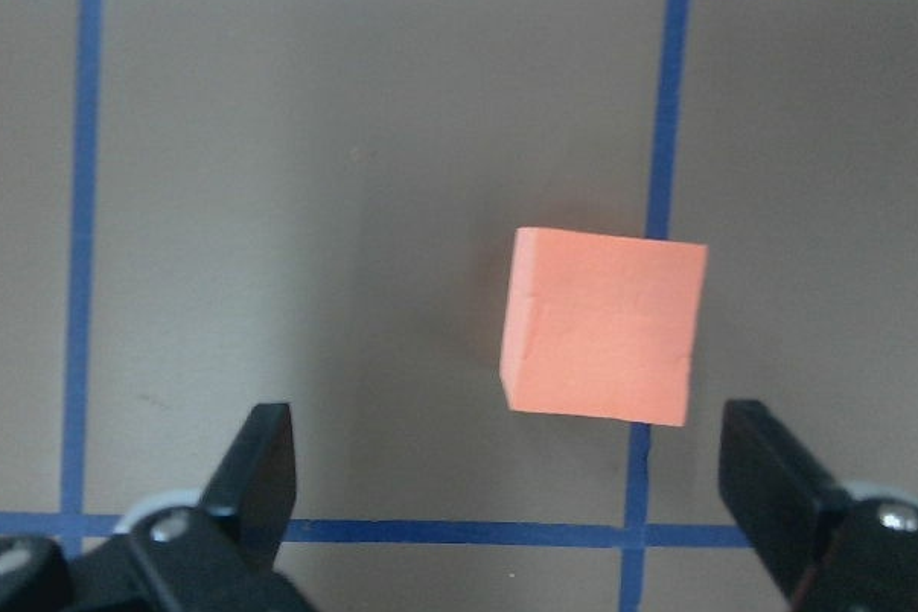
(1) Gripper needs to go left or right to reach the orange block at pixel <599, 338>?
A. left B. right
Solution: B. right
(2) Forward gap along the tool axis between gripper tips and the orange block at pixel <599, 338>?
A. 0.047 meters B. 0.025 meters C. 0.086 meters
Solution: C. 0.086 meters
